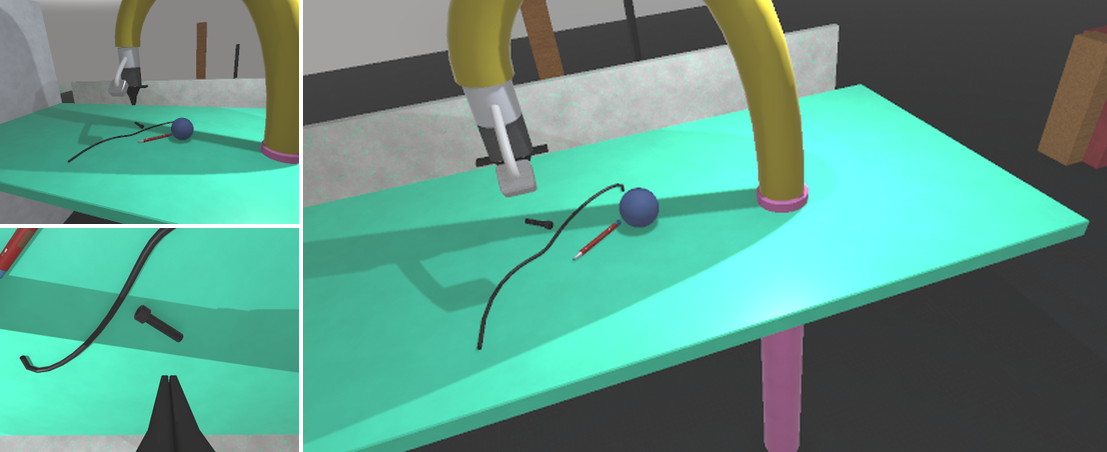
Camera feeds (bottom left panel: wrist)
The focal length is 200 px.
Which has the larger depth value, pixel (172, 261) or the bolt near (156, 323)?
the bolt near (156, 323)
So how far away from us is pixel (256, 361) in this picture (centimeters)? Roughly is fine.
about 24 centimeters
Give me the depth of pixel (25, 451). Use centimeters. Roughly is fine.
about 51 centimeters
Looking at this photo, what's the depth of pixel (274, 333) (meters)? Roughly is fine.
about 0.21 meters
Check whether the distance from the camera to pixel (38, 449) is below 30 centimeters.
nope
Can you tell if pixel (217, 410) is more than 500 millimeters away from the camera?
nope
